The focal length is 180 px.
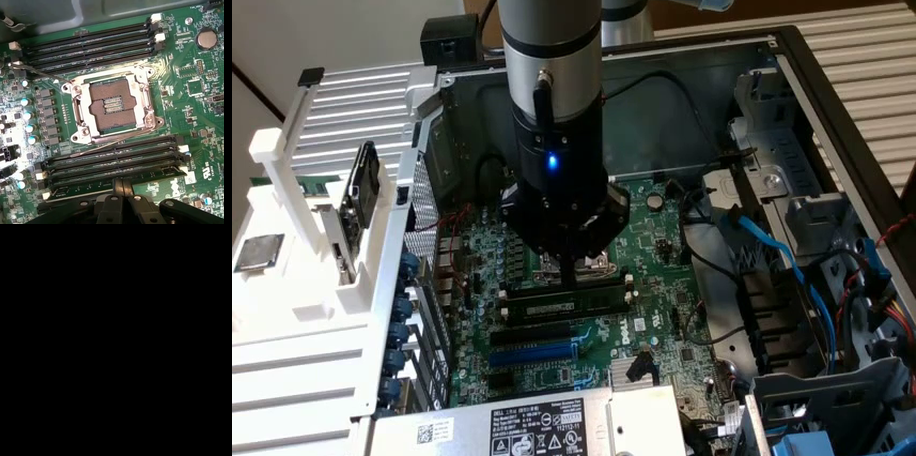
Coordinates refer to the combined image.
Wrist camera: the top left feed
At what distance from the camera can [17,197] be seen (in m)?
0.202

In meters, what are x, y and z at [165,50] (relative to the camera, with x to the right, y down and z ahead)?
(0.059, -0.068, 0.205)

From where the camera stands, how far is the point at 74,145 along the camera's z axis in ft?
0.665

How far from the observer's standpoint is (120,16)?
199mm

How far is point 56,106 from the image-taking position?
20.3cm

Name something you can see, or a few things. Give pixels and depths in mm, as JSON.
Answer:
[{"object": "metal CPU socket", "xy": [113, 105], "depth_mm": 203}]

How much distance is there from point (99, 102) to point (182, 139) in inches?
3.69

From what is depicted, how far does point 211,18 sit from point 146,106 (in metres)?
0.122

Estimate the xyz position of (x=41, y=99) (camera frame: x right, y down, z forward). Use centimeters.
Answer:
(-7.8, -1.4, 20.2)

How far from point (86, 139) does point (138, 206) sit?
11.4 cm

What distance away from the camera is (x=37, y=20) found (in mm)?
185

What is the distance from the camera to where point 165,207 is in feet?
0.311

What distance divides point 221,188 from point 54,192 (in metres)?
0.183

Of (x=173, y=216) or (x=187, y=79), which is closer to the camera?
(x=173, y=216)

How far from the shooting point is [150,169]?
0.201 m

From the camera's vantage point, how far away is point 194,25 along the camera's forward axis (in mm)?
205

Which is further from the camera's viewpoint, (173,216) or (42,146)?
(42,146)
